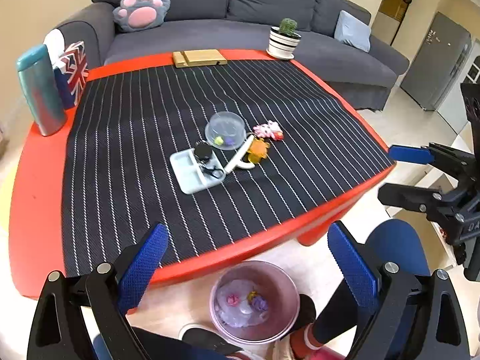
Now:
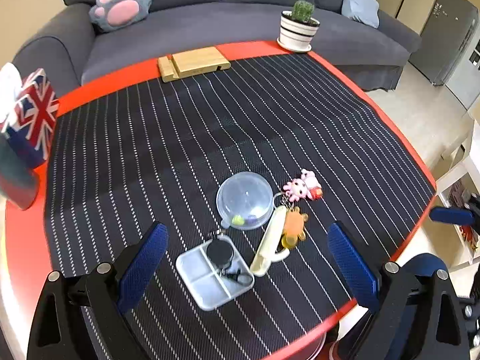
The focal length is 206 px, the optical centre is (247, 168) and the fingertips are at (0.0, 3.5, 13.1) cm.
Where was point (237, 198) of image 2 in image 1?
[220, 125]
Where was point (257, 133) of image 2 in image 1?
[240, 101]
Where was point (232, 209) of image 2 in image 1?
[215, 130]
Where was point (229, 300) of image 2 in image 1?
[204, 188]
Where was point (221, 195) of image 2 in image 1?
[209, 122]
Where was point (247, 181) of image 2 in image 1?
[228, 116]
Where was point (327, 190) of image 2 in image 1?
[288, 139]
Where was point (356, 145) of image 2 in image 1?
[319, 119]
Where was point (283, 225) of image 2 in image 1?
[250, 145]
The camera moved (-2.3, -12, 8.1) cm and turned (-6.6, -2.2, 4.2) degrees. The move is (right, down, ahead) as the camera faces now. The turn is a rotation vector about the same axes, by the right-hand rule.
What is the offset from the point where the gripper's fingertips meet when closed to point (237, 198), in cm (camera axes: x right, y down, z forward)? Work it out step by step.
Same point in image 1: (220, 125)
Lens distortion: small
Corrected for the turn = (220, 125) rotated by (6.6, 2.2, -4.2) degrees = (223, 102)
Disparity in y = 102 − 198 = -96 px
Pixels from centre = 102 − 168 = -66 px
Depth = (focal length × move down − pixels from centre × move ahead) ÷ disparity = (206 × (-12) − (-66) × 8.1) ÷ (-96) = (-2472 − (-534.6)) ÷ (-96) = -1937.4 ÷ (-96) = 20.2 cm
Right of the camera = (x − centre x) × depth ÷ focal length = (237 − 247) × 20.2 ÷ 206 = -1.0 cm
Down from the camera = (y − centre y) × depth ÷ focal length = (198 − 168) × 20.2 ÷ 206 = 2.9 cm
Offset = (right, down, depth) − fingertips = (-1.0, 2.9, 20.2) − (0.0, 3.5, 13.1) = (-1.0, -0.6, 7.1) cm
If I closed now, would that point be between the fingertips? no
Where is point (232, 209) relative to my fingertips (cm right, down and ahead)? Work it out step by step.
Same point in image 1: (215, 130)
Lens distortion: small
Corrected for the turn = (215, 130) rotated by (6.6, 2.2, -4.2) degrees = (219, 107)
Disparity in y = 107 − 209 = -102 px
Pixels from centre = 107 − 168 = -61 px
Depth = (focal length × move down − pixels from centre × move ahead) ÷ disparity = (206 × (-12) − (-61) × 8.1) ÷ (-102) = (-2472 − (-494.1)) ÷ (-102) = -1977.9 ÷ (-102) = 19.4 cm
Right of the camera = (x − centre x) × depth ÷ focal length = (232 − 247) × 19.4 ÷ 206 = -1.4 cm
Down from the camera = (y − centre y) × depth ÷ focal length = (209 − 168) × 19.4 ÷ 206 = 3.9 cm
Offset = (right, down, depth) − fingertips = (-1.4, 3.9, 19.4) − (0.0, 3.5, 13.1) = (-1.4, 0.4, 6.3) cm
If I closed now, would that point be between the fingertips? no
